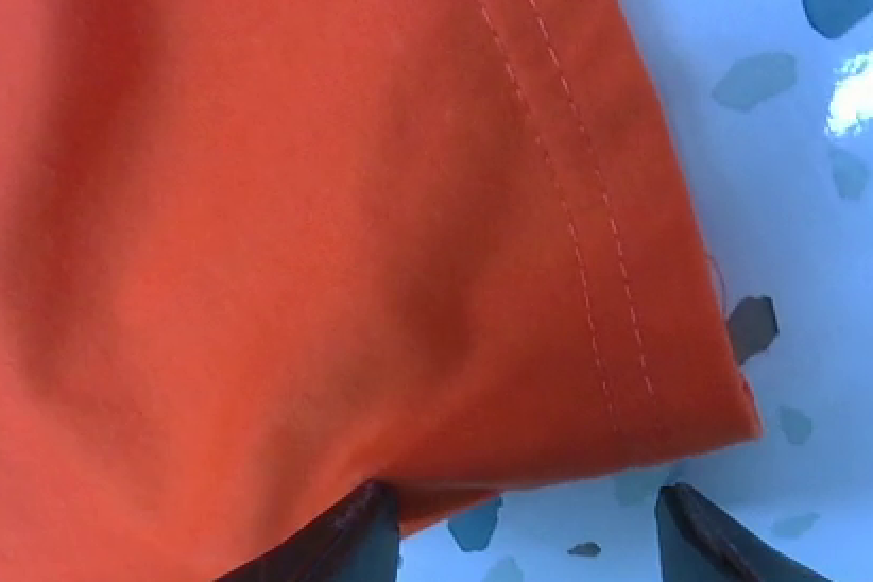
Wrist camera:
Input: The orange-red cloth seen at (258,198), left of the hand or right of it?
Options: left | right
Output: left
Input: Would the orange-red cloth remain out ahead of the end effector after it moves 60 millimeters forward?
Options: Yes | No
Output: No
